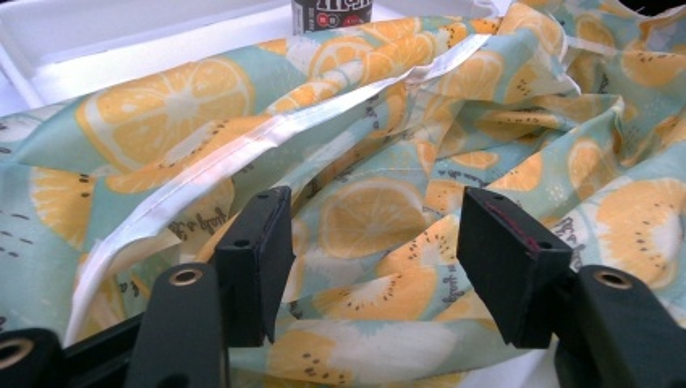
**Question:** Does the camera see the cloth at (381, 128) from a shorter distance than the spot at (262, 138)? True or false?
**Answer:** False.

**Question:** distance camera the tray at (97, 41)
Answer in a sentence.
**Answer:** As far as I can tell, the tray at (97, 41) is 26.8 cm from the camera.

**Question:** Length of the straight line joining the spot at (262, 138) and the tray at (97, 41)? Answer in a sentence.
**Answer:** Measured point to point, the spot at (262, 138) and the tray at (97, 41) are 25.4 cm apart.

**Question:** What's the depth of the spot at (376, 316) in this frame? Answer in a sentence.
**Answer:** The spot at (376, 316) lies at roughly 12.6 cm from the camera.

